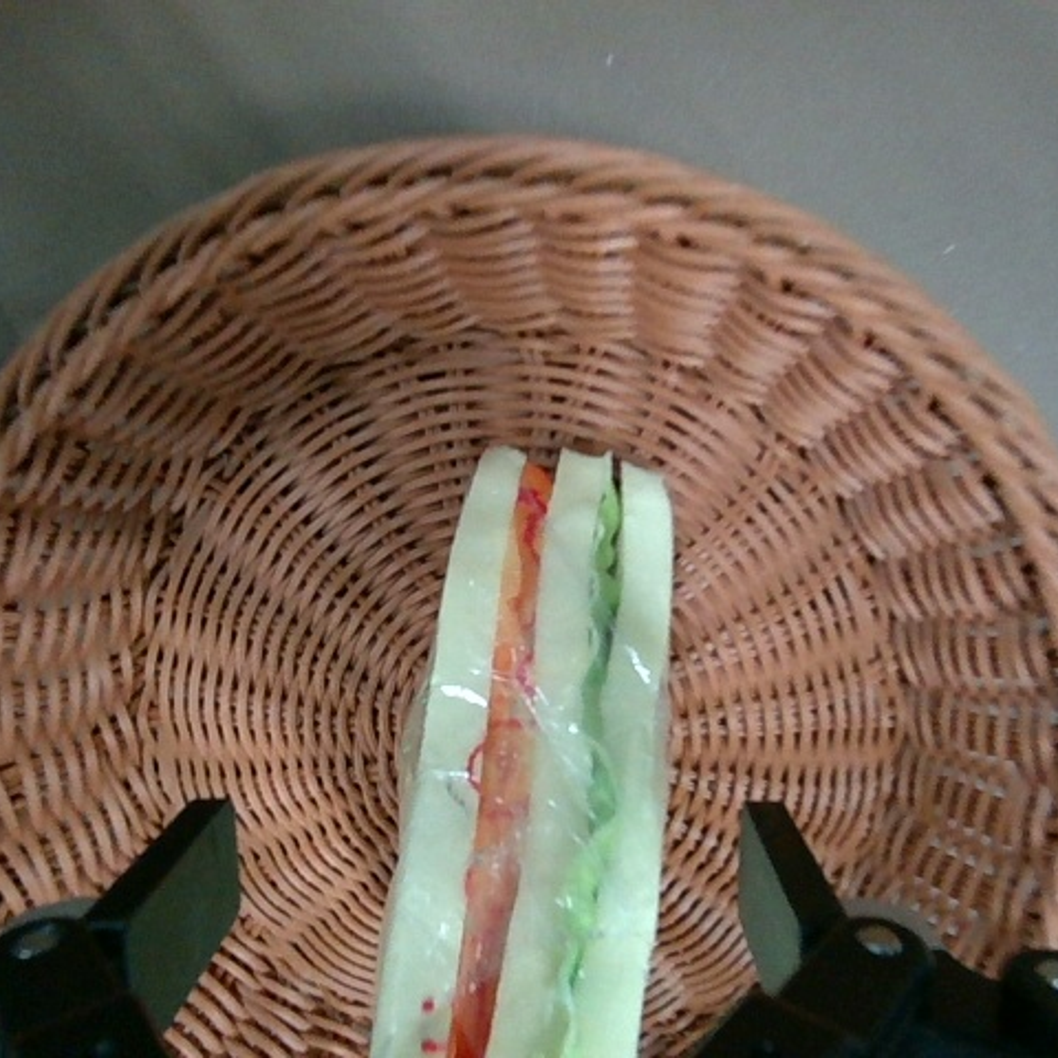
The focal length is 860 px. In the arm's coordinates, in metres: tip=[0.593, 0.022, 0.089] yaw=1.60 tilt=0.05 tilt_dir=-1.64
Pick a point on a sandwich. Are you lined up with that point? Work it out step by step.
Sandwich: pixel (536, 772)
Spot straight below the gripper: (495, 814)
Gap right in the image ≈ 0.007 m
Gap up in the image ≈ 0.008 m
Image right, in the arm's axes = (cos(yaw), sin(yaw)) = (cos(1.60), sin(1.60)) = (-0.029, 1.000)
Image up, in the arm's axes = (-sin(yaw), cos(yaw)) = (-1.000, -0.029)
Move = gap right · image right + gap up · image up = 0.007 · (-0.029, 1.000) + 0.008 · (-1.000, -0.029) = (-0.008, 0.007) m
Goal = tip + move = (0.593, 0.022) + (-0.008, 0.007) = (0.585, 0.029) m
Length of the move = √((-0.008)² + 0.007²) = 0.011 m
Lined up (within 0.02 m)? 0.011 < 0.02, so yes
